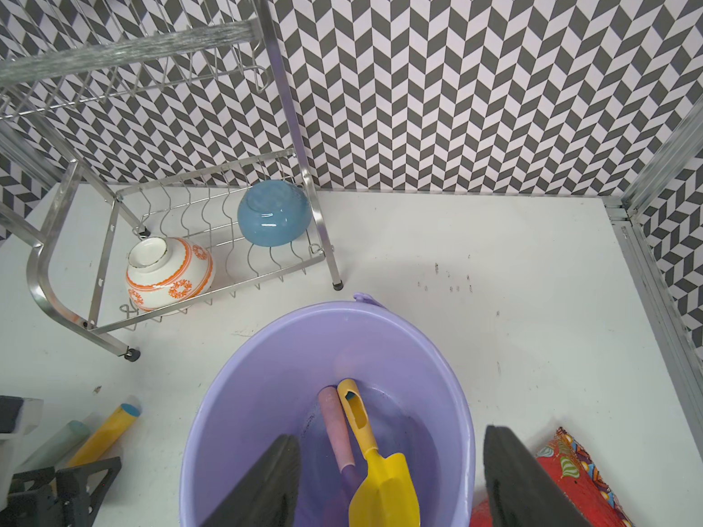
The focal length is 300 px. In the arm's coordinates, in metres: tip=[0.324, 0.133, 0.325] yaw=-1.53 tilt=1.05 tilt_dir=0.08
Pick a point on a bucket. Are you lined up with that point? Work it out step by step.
Bucket: at (245, 407)
Spot straight below the gripper: (389, 472)
Offset right in the picture: about -0.124 m
Offset up in the picture: about 0.041 m
Picture right, in the arm's axes = (cos(yaw), sin(yaw)) = (cos(-1.53), sin(-1.53)) = (0.041, -0.999)
Picture up, in the arm's axes = (-sin(yaw), cos(yaw)) = (0.999, 0.041)
Move = offset right * picture right + offset up * picture up = -0.124 * (0.041, -0.999) + 0.041 * (0.999, 0.041) = (0.036, 0.126) m
New position = tip + move = (0.324, 0.133) + (0.036, 0.126) = (0.360, 0.259) m
Distance to move = sqrt(0.036^2 + 0.126^2) = 0.131 m
Lined up (within 0.02 m)? 0.131 >= 0.02, so no
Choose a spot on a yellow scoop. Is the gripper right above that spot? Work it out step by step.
Yellow scoop: at (379, 478)
Spot straight below the gripper: (389, 472)
Offset right in the picture: about -0.009 m
Offset up in the picture: about -0.005 m
Picture right, in the arm's axes = (cos(yaw), sin(yaw)) = (cos(-1.53), sin(-1.53)) = (0.041, -0.999)
Picture up, in the arm's axes = (-sin(yaw), cos(yaw)) = (0.999, 0.041)
Move = offset right * picture right + offset up * picture up = -0.009 * (0.041, -0.999) + (-0.005) * (0.999, 0.041) = (-0.005, 0.009) m
New position = tip + move = (0.324, 0.133) + (-0.005, 0.009) = (0.319, 0.142) m
Distance to move = sqrt((-0.005)^2 + 0.009^2) = 0.010 m
Lined up (within 0.02 m)? 0.010 < 0.02, so yes
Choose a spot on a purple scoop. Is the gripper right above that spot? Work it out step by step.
Purple scoop: at (334, 431)
Spot straight below the gripper: (389, 472)
Offset right in the picture: about -0.061 m
Offset up in the picture: about 0.037 m
Picture right, in the arm's axes = (cos(yaw), sin(yaw)) = (cos(-1.53), sin(-1.53)) = (0.041, -0.999)
Picture up, in the arm's axes = (-sin(yaw), cos(yaw)) = (0.999, 0.041)
Move = offset right * picture right + offset up * picture up = -0.061 * (0.041, -0.999) + 0.037 * (0.999, 0.041) = (0.034, 0.062) m
New position = tip + move = (0.324, 0.133) + (0.034, 0.062) = (0.358, 0.195) m
Distance to move = sqrt(0.034^2 + 0.062^2) = 0.071 m
Lined up (within 0.02 m)? 0.071 >= 0.02, so no
